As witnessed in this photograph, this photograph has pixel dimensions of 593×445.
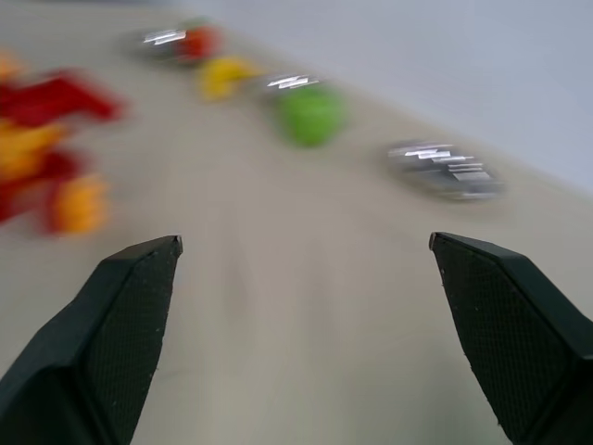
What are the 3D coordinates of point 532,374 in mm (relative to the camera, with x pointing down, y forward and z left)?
(27, 63, -42)

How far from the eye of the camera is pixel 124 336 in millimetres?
68

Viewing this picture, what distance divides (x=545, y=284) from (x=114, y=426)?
83 millimetres

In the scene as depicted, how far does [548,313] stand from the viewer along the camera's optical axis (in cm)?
6.2

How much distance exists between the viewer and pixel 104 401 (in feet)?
0.199

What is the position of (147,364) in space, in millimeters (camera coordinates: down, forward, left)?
(31, 78, 31)

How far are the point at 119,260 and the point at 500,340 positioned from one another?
79mm

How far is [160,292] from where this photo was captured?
8.7 cm

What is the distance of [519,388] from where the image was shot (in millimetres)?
67

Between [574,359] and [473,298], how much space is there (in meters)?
0.025

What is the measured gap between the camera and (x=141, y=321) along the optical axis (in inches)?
2.96

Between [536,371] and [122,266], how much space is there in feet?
0.258

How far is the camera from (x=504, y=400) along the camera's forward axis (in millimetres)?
71

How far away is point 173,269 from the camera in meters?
0.098

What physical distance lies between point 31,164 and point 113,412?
324 mm

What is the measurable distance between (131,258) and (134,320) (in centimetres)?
1.3

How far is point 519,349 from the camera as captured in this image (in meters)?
0.066

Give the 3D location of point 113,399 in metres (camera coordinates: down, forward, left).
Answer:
(0.031, 0.063, 0.031)
